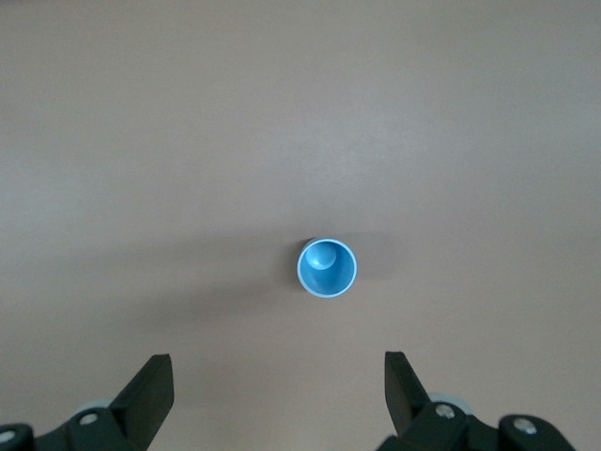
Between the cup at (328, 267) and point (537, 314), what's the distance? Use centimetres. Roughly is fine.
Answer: 36cm
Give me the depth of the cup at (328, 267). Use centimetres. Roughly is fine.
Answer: 59cm
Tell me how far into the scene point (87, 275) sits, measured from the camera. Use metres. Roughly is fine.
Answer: 0.59m
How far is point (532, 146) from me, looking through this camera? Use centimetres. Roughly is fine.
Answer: 58cm
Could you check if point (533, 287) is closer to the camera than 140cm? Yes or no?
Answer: yes
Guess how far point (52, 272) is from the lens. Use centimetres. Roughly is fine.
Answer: 58cm
